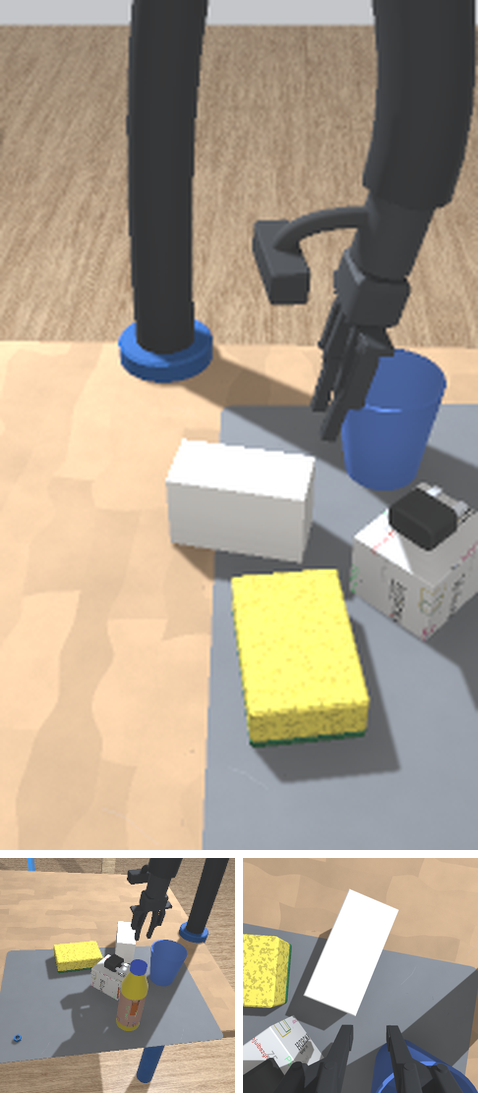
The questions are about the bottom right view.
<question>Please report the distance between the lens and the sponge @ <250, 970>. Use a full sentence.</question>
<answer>The camera is separated from the sponge @ <250, 970> by 18.0 cm.</answer>
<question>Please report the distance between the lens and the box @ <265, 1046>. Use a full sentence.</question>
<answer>The camera is separated from the box @ <265, 1046> by 15.8 cm.</answer>
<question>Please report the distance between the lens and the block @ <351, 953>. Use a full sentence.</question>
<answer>The camera is separated from the block @ <351, 953> by 15.1 cm.</answer>
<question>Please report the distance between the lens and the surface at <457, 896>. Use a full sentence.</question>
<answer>The camera is separated from the surface at <457, 896> by 22.1 cm.</answer>
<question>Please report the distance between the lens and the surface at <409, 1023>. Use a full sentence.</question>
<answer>The camera is separated from the surface at <409, 1023> by 21.3 cm.</answer>
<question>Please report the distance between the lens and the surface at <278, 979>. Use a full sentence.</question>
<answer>The camera is separated from the surface at <278, 979> by 18.8 cm.</answer>
